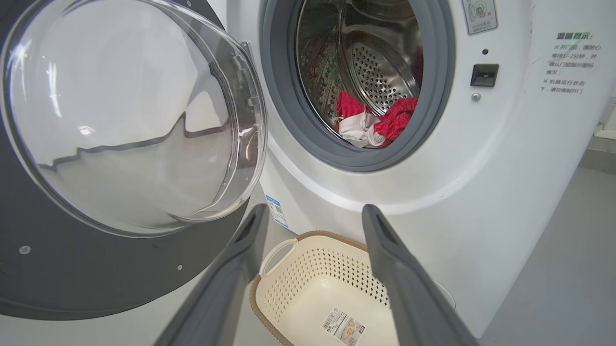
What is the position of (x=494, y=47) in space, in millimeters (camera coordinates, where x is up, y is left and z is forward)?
(138, -179, 216)

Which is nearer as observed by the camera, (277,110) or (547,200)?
(547,200)

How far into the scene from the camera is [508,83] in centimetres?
21.9

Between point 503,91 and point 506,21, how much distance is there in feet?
0.203

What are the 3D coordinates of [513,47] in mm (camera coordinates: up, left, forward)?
(132, -189, 204)

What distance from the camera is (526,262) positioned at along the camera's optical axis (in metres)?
0.312

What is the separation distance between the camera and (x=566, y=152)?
20.3cm

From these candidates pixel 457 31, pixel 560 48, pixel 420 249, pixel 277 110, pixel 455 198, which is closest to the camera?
pixel 560 48

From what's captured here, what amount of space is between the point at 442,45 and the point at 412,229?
0.862 ft

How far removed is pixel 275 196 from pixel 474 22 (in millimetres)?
561

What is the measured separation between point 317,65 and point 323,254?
1.448ft

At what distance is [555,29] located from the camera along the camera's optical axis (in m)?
0.168

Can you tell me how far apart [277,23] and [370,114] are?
0.239 metres

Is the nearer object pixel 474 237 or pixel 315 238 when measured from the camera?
pixel 474 237

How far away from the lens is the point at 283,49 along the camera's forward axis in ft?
1.466

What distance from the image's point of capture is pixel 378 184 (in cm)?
41.2

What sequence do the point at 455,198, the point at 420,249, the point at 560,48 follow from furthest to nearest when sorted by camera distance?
the point at 420,249
the point at 455,198
the point at 560,48

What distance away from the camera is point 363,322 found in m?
0.509

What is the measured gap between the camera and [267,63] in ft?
1.452

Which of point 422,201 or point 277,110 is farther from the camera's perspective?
point 277,110

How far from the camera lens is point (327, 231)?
587mm

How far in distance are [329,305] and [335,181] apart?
299 mm

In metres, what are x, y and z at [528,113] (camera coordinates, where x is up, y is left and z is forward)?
(0.073, -0.205, 0.209)
